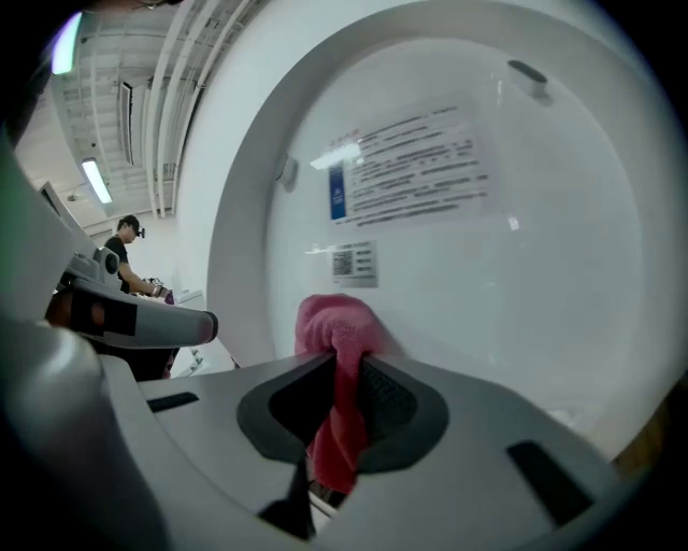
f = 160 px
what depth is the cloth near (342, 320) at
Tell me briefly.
11.1 cm, roughly.
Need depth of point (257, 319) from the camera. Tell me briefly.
19.8 cm.
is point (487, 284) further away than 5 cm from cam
Yes.
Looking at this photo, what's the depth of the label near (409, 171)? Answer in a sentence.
It's roughly 10.8 cm from the lens.
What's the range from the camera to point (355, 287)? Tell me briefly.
13.8 cm.
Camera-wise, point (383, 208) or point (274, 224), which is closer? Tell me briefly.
Should be point (383, 208).
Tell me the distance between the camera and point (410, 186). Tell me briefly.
10.9 cm, roughly.
